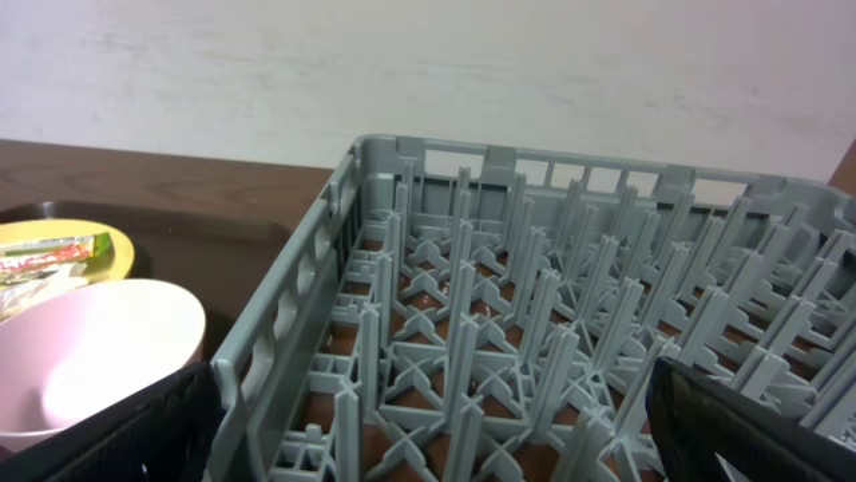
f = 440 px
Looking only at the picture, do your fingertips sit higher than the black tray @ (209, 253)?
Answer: no
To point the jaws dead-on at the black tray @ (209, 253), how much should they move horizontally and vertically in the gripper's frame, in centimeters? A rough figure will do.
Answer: left by 21 cm, then down by 12 cm
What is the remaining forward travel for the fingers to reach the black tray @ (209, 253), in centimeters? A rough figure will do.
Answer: approximately 30 cm
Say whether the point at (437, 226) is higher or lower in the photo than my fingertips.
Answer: higher
